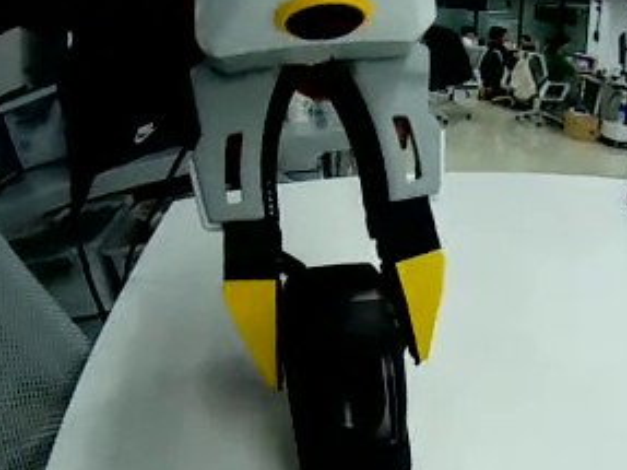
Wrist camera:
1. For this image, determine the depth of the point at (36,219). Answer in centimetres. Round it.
Approximately 155 centimetres
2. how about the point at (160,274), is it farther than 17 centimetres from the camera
Yep
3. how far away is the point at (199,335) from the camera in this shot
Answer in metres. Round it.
Approximately 0.29 metres
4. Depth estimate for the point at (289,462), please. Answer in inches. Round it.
Approximately 8 inches
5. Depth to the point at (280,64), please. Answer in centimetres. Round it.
Approximately 16 centimetres
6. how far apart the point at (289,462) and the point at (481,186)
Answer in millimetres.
Approximately 424 millimetres
